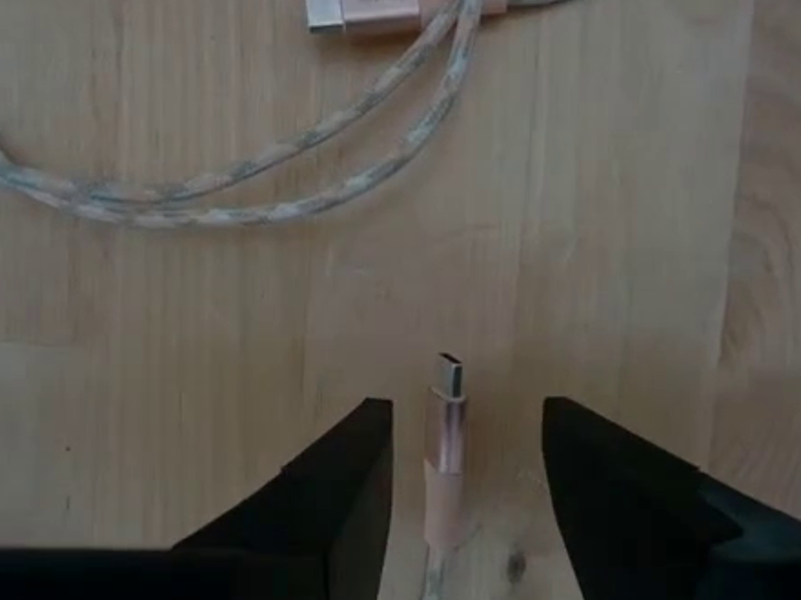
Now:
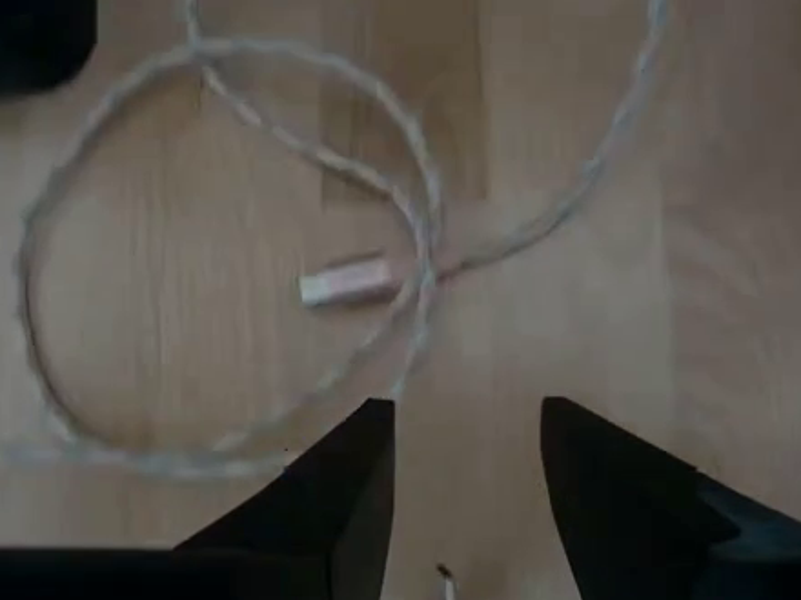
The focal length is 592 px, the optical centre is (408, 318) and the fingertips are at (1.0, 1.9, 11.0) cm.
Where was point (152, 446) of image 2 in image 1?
[109, 181]
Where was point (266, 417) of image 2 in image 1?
[251, 157]
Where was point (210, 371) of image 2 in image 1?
[184, 100]
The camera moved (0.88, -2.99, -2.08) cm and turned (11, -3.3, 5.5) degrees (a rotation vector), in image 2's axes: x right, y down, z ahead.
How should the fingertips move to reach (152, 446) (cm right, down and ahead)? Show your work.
Same point in image 1: (109, 181)
Lens distortion: small
With the camera's turn undone = (109, 181) rotated by (-11, 3.3, -5.5) degrees = (150, 325)
Parallax in y = 325 - 446 = -121 px
Pixels from centre = 325 - 318 = 7 px
Depth = (focal length * move down - pixels from centre * move ahead) / parallax = (592 * (-2.99) - 7 * (-2.08)) / (-121) = (-1770.08 - (-14.56)) / (-121) = -1755.52 / (-121) = 14.5 cm
Right of the camera = (x - centre x) * depth / focal length = (152 - 408) * 14.5 / 592 = -6.3 cm
Down from the camera = (y - centre y) * depth / focal length = (446 - 318) * 14.5 / 592 = 3.1 cm
From the fingertips = (right, down, depth) - fingertips = (-6.3, 3.1, 14.5) - (1.0, 1.9, 11.0) = (-7.3, 1.2, 3.5) cm
Between the fingers? no
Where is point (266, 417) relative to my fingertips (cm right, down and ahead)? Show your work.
Same point in image 1: (251, 157)
Lens distortion: small
With the camera's turn undone = (251, 157) rotated by (-11, 3.3, -5.5) degrees = (282, 289)
Parallax in y = 289 - 417 = -128 px
Pixels from centre = 289 - 318 = -29 px
Depth = (focal length * move down - pixels from centre * move ahead) / parallax = (592 * (-2.99) - (-29) * (-2.08)) / (-128) = (-1770.08 - 60.32) / (-128) = -1830.4 / (-128) = 14.3 cm
Right of the camera = (x - centre x) * depth / focal length = (266 - 408) * 14.3 / 592 = -3.4 cm
Down from the camera = (y - centre y) * depth / focal length = (417 - 318) * 14.3 / 592 = 2.4 cm
From the fingertips = (right, down, depth) - fingertips = (-3.4, 2.4, 14.3) - (1.0, 1.9, 11.0) = (-4.4, 0.5, 3.3) cm
Between the fingers? no
